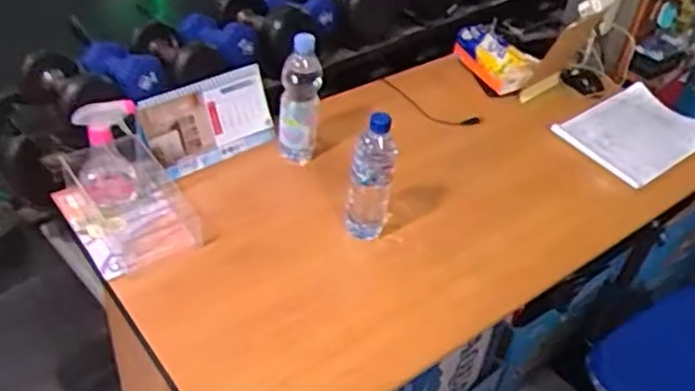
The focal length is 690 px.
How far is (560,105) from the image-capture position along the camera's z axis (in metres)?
1.618

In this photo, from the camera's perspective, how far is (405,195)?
4.177ft

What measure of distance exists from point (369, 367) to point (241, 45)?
2.424 feet

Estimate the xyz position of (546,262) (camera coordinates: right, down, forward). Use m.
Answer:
(0.350, 0.117, 1.209)

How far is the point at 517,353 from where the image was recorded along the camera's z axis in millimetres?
1755

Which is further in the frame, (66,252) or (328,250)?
(66,252)

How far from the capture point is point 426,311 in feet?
3.563

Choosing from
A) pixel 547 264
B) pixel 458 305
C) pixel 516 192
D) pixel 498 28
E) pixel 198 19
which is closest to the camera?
pixel 458 305

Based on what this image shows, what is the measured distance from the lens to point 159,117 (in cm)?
121.8

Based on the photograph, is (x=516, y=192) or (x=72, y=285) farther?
(x=72, y=285)

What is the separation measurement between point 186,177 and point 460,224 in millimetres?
505

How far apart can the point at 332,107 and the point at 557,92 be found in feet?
1.810

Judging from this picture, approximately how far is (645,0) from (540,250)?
32.21 inches

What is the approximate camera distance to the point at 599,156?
1466mm

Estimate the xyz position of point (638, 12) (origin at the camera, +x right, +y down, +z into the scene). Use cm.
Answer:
(72.2, -45.3, 170.8)

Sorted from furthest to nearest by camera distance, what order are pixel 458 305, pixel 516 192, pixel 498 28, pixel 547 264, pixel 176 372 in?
pixel 498 28
pixel 516 192
pixel 547 264
pixel 458 305
pixel 176 372

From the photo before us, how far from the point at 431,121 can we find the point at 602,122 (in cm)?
39.7

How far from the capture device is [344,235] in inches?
47.06

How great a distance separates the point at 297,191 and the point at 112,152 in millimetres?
333

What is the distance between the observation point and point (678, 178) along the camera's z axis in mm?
1430

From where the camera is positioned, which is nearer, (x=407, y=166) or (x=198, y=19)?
(x=407, y=166)

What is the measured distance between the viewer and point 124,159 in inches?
47.59

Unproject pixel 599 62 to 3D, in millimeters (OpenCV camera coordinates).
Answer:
(653, -345, 1787)
